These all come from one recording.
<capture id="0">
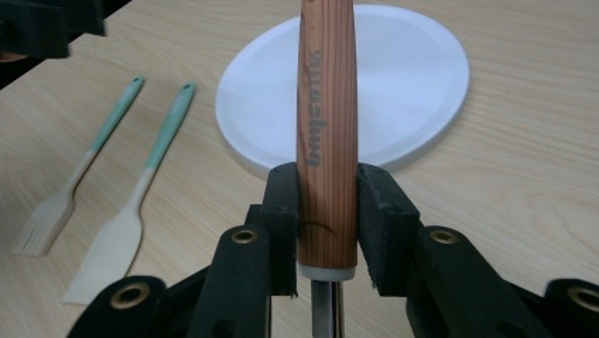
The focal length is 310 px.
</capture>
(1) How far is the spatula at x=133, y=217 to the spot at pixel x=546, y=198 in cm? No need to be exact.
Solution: 27 cm.
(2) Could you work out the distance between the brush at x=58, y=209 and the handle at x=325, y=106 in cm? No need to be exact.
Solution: 26 cm.
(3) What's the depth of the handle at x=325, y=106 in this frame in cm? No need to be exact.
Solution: 9 cm.
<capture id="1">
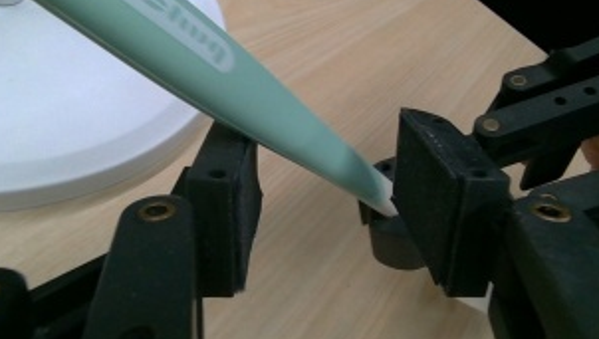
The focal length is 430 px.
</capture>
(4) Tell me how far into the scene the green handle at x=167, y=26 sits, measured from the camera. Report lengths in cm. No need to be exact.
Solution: 7 cm.
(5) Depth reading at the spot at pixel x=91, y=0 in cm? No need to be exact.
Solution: 6 cm.
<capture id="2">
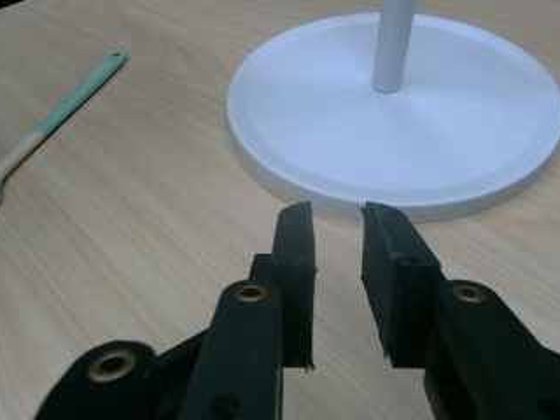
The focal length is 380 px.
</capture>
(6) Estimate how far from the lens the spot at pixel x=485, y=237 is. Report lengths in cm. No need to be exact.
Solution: 18 cm.
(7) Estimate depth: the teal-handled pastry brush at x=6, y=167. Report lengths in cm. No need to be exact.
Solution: 24 cm.
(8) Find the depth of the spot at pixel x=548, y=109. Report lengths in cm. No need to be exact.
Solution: 21 cm.
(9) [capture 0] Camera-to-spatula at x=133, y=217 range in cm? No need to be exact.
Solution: 23 cm.
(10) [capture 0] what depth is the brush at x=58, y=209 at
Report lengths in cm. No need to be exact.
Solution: 25 cm.
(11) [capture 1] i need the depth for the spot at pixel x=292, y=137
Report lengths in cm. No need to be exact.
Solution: 9 cm.
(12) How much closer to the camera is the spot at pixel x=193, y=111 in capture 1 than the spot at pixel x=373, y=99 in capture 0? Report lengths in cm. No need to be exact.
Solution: 4 cm.
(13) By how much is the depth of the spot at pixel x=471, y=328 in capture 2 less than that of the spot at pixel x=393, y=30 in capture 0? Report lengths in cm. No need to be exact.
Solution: 22 cm.
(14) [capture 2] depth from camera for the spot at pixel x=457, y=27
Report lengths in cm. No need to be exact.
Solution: 28 cm.
